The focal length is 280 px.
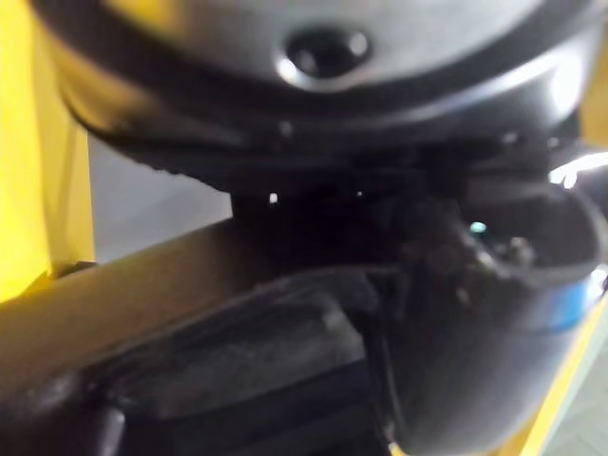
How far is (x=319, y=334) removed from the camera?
0.082m

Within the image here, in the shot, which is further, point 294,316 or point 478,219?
point 294,316

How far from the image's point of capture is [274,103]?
57mm

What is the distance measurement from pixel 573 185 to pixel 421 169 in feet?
0.107

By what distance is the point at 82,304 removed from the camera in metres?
0.076

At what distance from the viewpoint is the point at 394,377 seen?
0.064 meters

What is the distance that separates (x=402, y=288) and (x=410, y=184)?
2.9cm

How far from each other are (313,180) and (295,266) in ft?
0.076

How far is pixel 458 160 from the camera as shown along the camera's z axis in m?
0.066

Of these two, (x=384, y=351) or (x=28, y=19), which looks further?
(x=28, y=19)

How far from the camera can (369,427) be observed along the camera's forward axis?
0.079m

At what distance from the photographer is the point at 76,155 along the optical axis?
0.495 ft

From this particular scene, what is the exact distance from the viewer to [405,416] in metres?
0.064

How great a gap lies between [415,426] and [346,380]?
0.022 m

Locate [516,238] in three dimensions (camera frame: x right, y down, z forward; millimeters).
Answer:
(35, -1, 49)

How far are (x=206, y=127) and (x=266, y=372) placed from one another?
0.070m

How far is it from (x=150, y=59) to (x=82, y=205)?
148 millimetres

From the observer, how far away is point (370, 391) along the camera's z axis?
76 millimetres

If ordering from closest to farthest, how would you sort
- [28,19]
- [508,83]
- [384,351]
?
[508,83] → [384,351] → [28,19]

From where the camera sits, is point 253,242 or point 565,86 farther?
point 253,242

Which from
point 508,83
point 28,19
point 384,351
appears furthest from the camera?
point 28,19

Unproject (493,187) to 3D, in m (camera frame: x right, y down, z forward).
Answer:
(0.038, -0.012, 0.062)

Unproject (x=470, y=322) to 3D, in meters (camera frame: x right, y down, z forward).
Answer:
(0.028, 0.014, 0.051)
